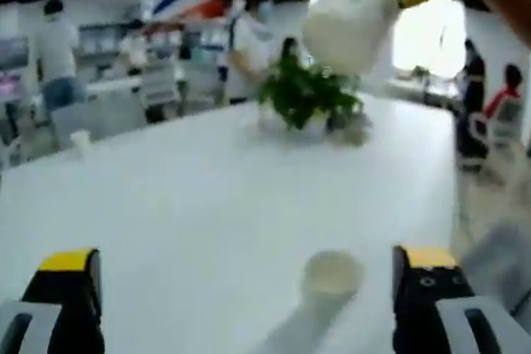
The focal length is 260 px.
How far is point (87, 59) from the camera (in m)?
4.061
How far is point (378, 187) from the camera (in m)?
0.612
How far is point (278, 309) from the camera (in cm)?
31.3
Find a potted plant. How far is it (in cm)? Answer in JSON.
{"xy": [310, 94], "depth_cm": 82.8}
